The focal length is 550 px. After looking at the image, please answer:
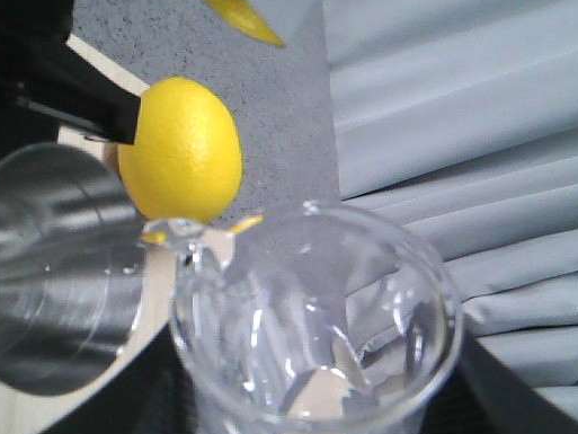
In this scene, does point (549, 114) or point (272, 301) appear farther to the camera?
point (549, 114)

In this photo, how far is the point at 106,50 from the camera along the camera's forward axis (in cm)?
35.3

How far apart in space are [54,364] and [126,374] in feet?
0.10

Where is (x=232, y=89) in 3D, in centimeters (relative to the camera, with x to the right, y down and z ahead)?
(-5.0, -11.4, 49.1)

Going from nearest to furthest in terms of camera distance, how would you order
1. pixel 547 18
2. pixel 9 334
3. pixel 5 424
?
pixel 9 334 < pixel 5 424 < pixel 547 18

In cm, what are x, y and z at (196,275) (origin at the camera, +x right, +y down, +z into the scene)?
(-1.7, 1.1, 10.5)

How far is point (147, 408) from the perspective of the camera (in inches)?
3.11

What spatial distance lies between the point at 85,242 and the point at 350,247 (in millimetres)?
55

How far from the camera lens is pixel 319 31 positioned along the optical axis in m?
0.74

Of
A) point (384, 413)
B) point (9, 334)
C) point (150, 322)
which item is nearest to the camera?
point (384, 413)

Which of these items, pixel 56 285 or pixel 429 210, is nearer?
pixel 56 285

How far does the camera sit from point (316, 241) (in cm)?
11.2

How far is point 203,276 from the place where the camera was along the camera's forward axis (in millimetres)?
106

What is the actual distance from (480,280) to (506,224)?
0.07m

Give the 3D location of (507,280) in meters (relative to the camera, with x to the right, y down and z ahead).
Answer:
(0.214, 0.062, 0.535)

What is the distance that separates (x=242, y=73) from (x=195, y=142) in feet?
0.82

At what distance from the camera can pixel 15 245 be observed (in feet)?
0.35

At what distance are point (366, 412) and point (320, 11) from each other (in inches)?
29.74

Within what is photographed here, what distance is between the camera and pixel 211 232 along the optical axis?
4.39 inches

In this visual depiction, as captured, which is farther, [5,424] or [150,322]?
[150,322]

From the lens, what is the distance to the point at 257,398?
11.5cm

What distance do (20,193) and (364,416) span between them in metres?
0.07

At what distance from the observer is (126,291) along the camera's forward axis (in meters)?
0.12
